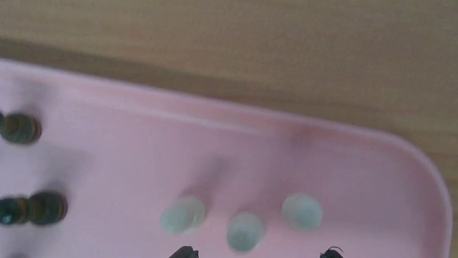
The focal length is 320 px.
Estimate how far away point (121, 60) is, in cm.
15.1
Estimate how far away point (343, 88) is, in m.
0.146
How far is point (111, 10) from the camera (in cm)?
15.4
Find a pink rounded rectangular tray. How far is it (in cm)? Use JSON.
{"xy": [125, 148], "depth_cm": 14.2}
